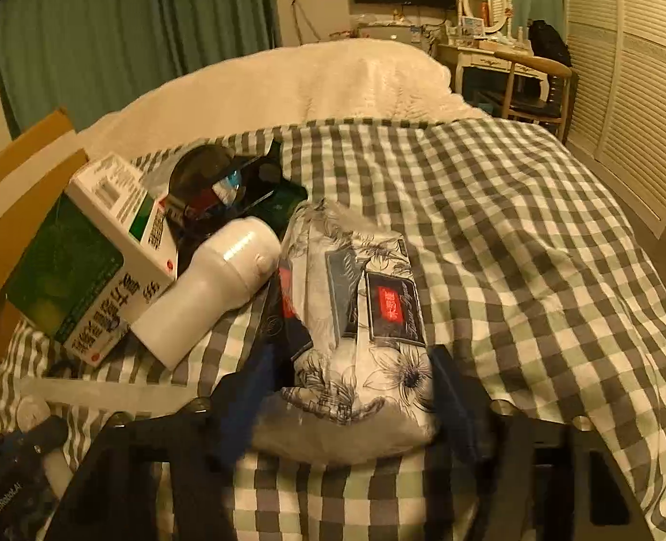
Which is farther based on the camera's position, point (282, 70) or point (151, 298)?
point (282, 70)

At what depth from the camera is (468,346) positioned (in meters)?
0.106

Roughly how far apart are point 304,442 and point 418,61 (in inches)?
23.18

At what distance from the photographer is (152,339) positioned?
11.9 cm

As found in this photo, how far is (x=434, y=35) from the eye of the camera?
1.497 m

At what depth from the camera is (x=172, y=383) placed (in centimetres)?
12.5

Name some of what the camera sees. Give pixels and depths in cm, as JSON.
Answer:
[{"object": "floral-print tissue pack", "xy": [351, 304], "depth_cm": 10.3}, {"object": "white bottle", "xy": [212, 294], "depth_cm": 14.2}]

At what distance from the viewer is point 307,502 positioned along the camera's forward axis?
3.41 inches

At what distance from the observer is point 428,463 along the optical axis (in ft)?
0.259

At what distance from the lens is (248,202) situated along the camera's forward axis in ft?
0.579

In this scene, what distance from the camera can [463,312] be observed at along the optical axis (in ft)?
0.388

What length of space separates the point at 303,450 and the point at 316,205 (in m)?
0.109

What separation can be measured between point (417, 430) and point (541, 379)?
5.1 cm

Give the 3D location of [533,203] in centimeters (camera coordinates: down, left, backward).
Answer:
(-4.2, -12.3, -14.9)

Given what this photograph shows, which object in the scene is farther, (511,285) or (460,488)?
(511,285)

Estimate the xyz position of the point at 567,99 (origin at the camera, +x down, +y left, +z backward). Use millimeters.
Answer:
(-950, -1262, -1026)

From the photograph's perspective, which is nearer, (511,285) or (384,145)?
(511,285)

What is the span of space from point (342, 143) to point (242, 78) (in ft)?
0.951
